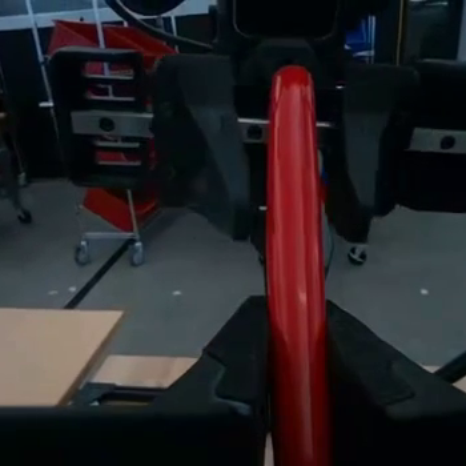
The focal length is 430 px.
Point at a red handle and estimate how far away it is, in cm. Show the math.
Pixel: (293, 253)
Endpoints: (267, 273), (324, 271)
Span in the image = √((324 - 267)² + (273 - 271)²) = 57 px
Physical span ≈ 1.3 cm
Depth = focal length · physical span / span in the image = 430 · 1.3 / 57 = 9.8 cm
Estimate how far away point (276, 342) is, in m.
0.089
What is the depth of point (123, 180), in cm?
20.3
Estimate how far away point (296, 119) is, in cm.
11.7
